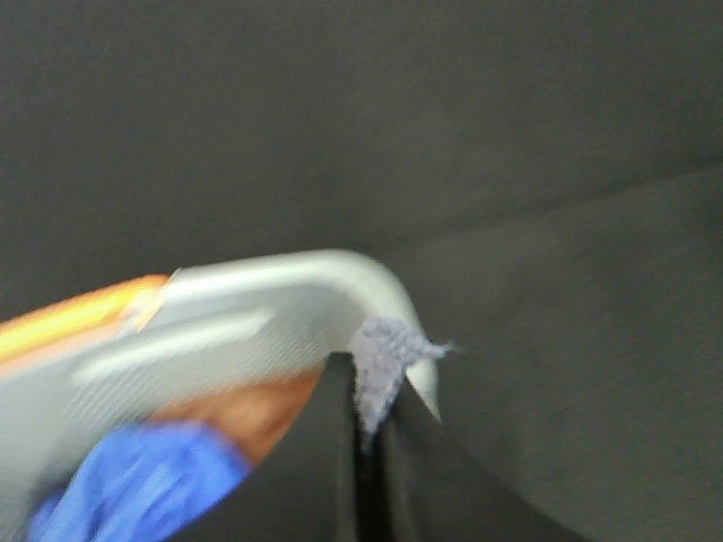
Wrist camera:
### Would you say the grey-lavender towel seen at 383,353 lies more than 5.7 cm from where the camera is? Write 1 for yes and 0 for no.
1

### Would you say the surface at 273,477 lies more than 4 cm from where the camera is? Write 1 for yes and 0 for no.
1

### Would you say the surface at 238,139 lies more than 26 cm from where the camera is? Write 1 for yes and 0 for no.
1

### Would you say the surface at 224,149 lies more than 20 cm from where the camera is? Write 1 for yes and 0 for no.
1

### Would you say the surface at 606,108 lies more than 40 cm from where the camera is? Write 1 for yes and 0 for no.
1

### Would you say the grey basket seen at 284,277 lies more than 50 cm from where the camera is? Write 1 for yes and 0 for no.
0

